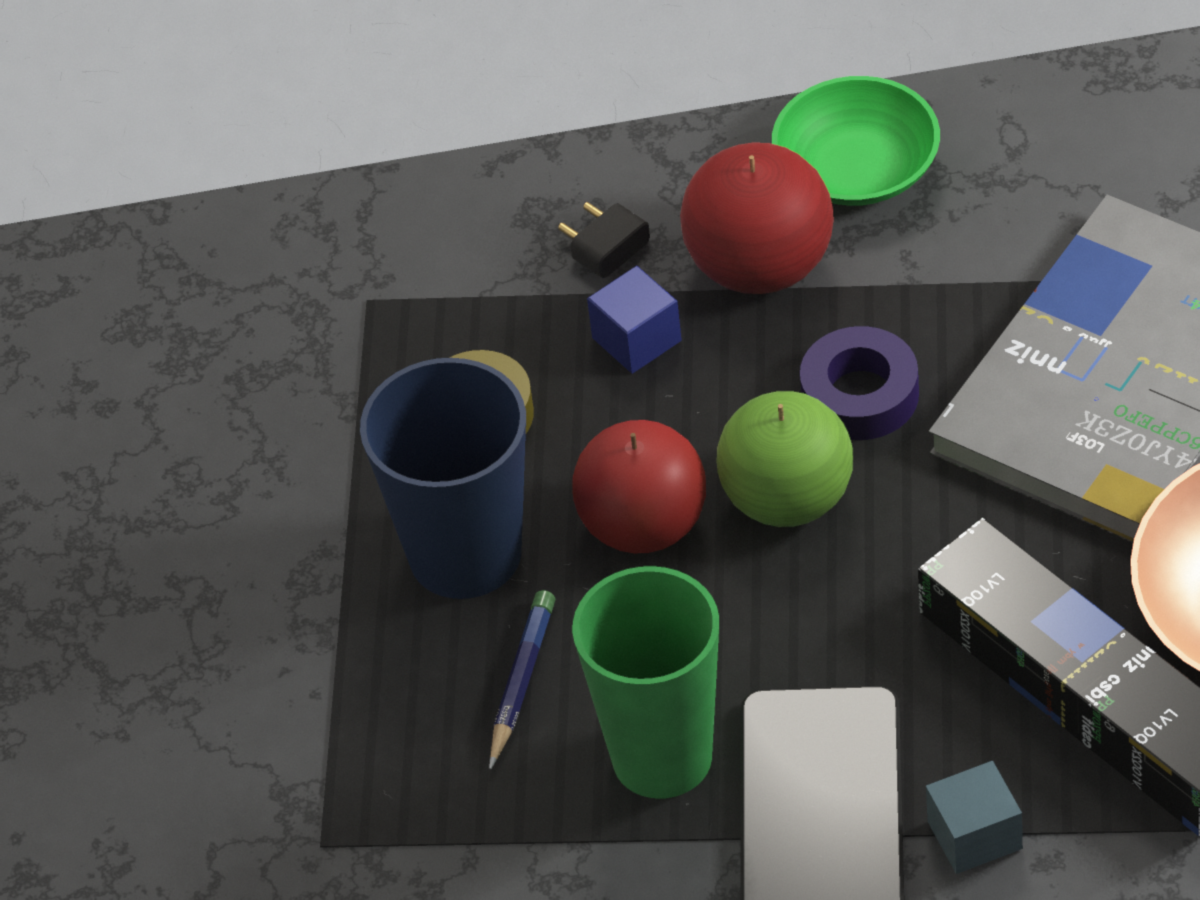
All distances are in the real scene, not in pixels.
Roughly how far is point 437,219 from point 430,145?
1296 millimetres

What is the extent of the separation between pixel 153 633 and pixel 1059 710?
1.491 feet

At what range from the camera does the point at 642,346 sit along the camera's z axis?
247.1 centimetres

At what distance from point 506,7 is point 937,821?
1.772m

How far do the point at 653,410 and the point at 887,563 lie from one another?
0.157 metres

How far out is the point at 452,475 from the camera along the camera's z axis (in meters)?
2.411

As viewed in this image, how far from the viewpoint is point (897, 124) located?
2.566 metres

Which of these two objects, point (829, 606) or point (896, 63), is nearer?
point (829, 606)

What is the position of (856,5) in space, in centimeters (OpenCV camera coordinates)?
(20.9, -36.1, 391.0)

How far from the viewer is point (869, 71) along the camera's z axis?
12.673 feet

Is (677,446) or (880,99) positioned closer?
(677,446)

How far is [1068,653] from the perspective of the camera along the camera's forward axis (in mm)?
2299

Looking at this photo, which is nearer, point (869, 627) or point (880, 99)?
point (869, 627)

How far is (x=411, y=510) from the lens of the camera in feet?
7.662

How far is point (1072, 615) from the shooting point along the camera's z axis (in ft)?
7.590

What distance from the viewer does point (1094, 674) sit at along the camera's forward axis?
2290 millimetres

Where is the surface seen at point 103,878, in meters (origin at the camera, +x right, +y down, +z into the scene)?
(-0.238, 0.206, 2.310)

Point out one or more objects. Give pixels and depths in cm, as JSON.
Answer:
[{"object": "book", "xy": [1092, 376], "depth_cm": 243.1}, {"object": "cube", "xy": [634, 319], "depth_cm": 246.0}]
